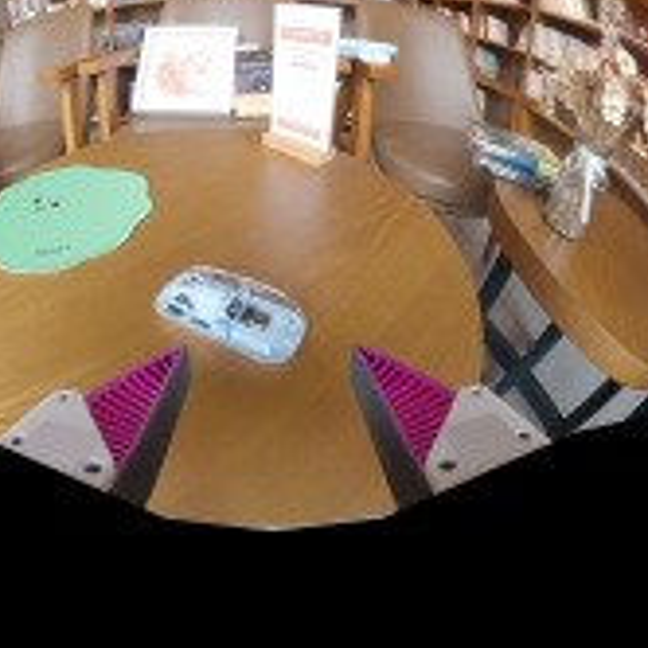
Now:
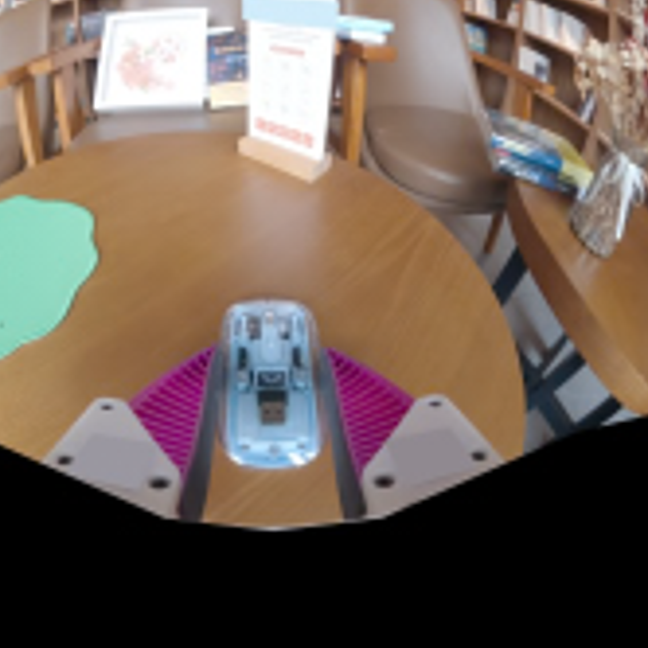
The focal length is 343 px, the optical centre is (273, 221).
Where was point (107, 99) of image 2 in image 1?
[145, 101]
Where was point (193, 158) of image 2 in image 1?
[226, 146]
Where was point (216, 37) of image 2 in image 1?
[243, 53]
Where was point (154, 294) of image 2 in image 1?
[197, 228]
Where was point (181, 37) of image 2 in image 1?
[212, 51]
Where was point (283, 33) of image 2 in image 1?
[300, 52]
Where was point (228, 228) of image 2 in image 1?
[253, 191]
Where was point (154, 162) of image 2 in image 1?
[194, 147]
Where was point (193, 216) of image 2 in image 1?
[227, 183]
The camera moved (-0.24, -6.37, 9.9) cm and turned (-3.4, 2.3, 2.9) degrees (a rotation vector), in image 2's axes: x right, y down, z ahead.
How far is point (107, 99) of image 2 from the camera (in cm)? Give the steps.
In image 1: (145, 101)
Lens distortion: too large to triangulate
Estimated depth ≈ 78.0 cm
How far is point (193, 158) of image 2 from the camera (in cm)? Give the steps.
In image 1: (226, 146)
Lens distortion: small
With the camera's turn undone = (226, 146) rotated by (3.4, -2.3, -2.9) degrees = (207, 127)
Shift in y = 127 − 158 = -31 px
Pixels from centre = 127 − 221 = -94 px
Depth = (focal length × move down − pixels from centre × move ahead) / shift = (343 × (-6.37) − (-94) × 9.9) / (-31) = (-2184.91 − (-930.6)) / (-31) = -1254.31 / (-31) = 40.5 cm
